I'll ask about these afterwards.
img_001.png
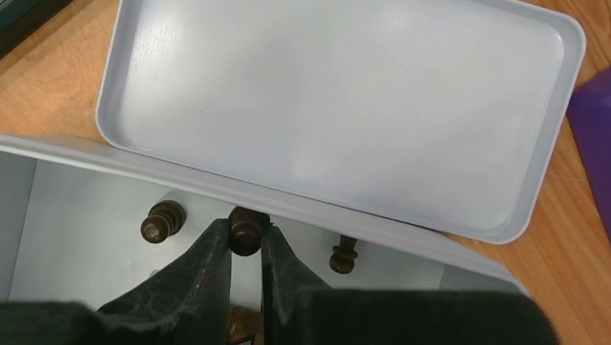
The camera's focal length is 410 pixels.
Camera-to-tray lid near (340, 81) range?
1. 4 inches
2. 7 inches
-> 2
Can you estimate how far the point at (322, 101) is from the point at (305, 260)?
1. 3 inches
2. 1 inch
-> 1
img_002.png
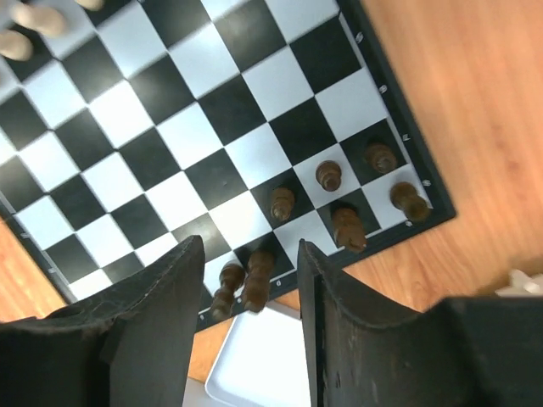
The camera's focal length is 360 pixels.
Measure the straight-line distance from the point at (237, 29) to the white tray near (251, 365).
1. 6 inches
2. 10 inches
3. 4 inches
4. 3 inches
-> 2
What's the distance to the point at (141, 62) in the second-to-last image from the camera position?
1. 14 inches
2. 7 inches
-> 2
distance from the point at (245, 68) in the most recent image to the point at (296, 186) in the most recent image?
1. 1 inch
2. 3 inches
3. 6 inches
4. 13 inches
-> 2
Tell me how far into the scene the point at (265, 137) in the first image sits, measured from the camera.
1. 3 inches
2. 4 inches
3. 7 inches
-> 3
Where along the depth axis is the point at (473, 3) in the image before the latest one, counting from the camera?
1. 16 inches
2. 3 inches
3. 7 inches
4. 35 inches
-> 3
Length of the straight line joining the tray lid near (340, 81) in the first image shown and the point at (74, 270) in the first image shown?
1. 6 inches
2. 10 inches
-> 1
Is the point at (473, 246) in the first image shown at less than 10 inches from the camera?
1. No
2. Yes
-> 2
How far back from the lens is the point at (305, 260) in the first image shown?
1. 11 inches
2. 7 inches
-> 2
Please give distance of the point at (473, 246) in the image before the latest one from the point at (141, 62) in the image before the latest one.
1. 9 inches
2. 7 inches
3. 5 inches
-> 2
